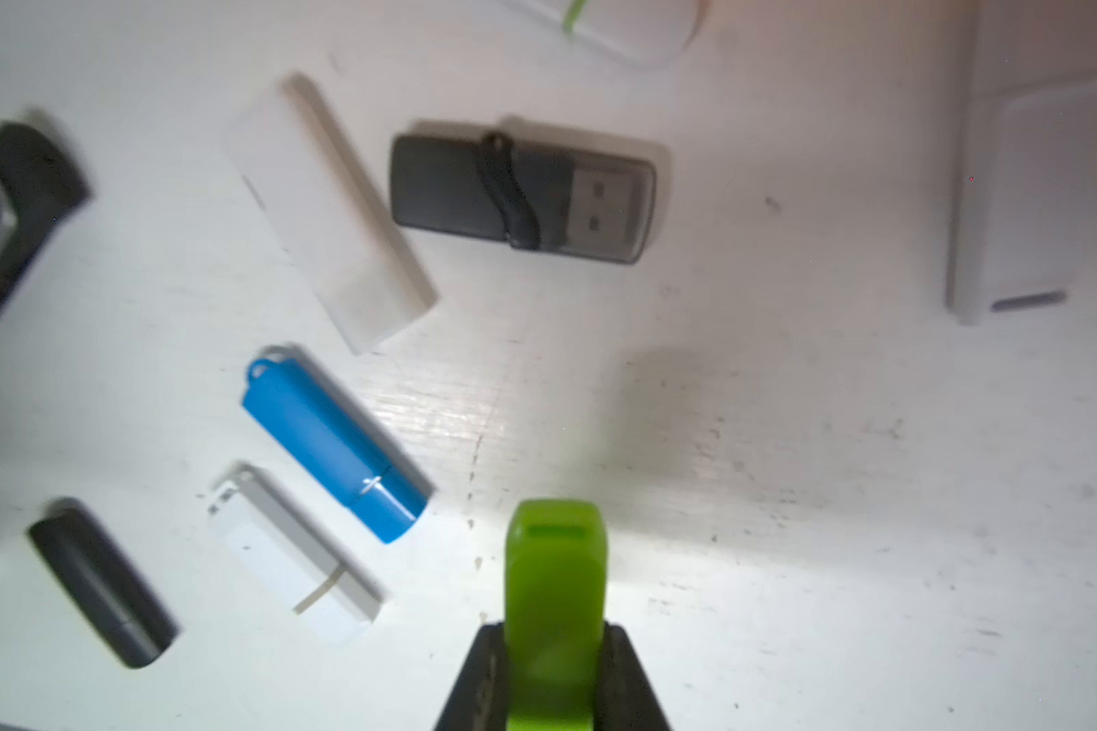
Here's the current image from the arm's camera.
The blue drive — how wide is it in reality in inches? Looks like 0.7 inches.
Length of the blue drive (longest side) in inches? It comes to about 2.1 inches.
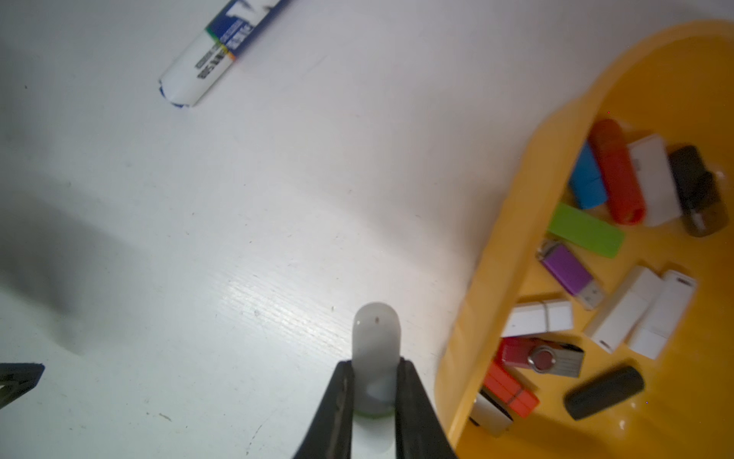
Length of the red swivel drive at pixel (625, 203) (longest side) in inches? It comes to about 2.6 inches.
